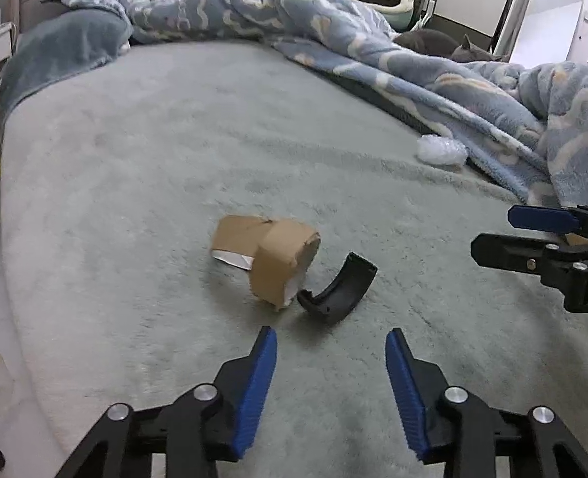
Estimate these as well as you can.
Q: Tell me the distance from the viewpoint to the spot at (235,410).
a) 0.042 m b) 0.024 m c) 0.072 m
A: c) 0.072 m
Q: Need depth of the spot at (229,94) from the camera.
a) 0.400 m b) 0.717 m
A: a) 0.400 m
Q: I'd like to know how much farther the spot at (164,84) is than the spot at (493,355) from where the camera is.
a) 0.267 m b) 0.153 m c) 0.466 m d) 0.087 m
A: a) 0.267 m
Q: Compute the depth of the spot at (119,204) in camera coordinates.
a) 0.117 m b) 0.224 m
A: b) 0.224 m
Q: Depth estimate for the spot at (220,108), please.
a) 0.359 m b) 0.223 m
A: a) 0.359 m
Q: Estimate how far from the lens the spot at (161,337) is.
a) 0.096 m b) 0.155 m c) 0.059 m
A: b) 0.155 m
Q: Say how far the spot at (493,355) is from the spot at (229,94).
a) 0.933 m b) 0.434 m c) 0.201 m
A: b) 0.434 m
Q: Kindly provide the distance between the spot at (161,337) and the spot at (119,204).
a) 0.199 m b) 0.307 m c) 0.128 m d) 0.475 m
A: c) 0.128 m
